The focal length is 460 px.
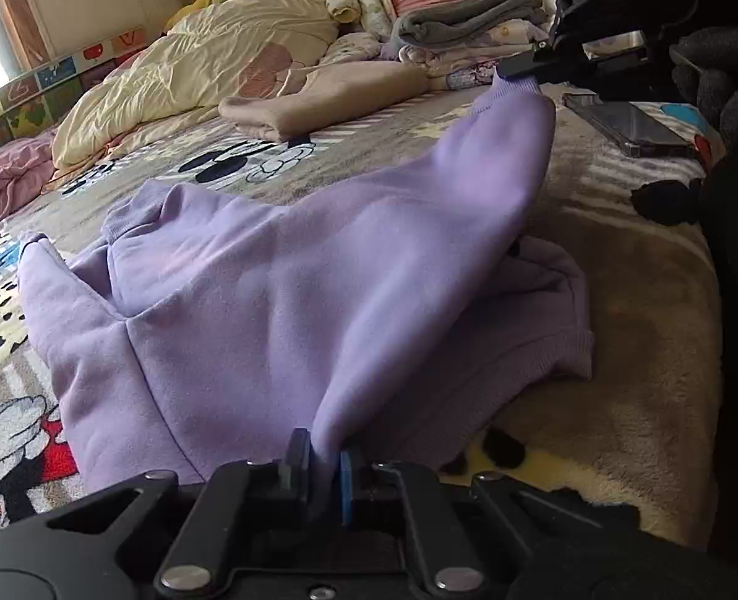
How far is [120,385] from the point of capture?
173 millimetres

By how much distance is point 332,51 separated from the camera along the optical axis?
0.969 metres

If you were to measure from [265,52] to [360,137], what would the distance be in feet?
1.877

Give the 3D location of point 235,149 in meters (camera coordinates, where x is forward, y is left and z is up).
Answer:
(0.580, 0.174, 0.205)

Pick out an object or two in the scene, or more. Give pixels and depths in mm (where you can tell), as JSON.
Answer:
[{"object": "sleeve", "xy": [500, 135]}, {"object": "cream quilt", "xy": [197, 67], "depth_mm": 868}, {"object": "lilac sweatshirt", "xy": [258, 308], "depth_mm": 192}, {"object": "folded beige garment", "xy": [321, 102], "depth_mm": 550}]

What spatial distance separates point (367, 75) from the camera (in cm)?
60.0

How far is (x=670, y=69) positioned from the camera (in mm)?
222

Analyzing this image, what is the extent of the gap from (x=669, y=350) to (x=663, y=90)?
18.3 centimetres

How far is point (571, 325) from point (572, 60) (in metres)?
0.176

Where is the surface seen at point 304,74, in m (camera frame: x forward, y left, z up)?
(0.794, 0.112, 0.428)

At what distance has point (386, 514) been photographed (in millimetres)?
92

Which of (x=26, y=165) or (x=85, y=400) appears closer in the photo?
(x=85, y=400)

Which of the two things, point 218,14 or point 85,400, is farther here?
point 218,14

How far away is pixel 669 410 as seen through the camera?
0.495ft

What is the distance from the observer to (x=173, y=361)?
17.7 centimetres

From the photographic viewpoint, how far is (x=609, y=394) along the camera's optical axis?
0.532 feet

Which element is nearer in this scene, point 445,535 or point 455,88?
point 445,535

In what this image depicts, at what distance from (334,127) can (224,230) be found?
1.056 ft
